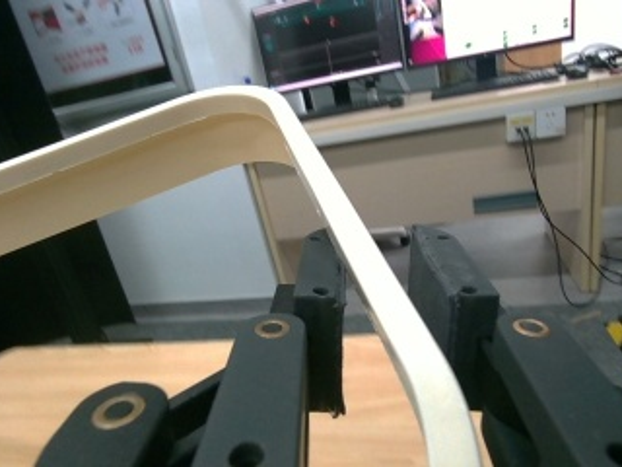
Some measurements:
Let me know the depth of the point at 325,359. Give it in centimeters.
The depth is 7.8 centimeters.
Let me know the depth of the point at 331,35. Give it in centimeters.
The depth is 167.5 centimeters.
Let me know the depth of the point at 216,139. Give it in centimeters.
The depth is 16.6 centimeters.
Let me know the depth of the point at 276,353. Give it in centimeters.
The depth is 6.4 centimeters.
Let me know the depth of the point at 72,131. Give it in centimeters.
The depth is 167.3 centimeters.
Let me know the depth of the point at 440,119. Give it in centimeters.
The depth is 130.9 centimeters.
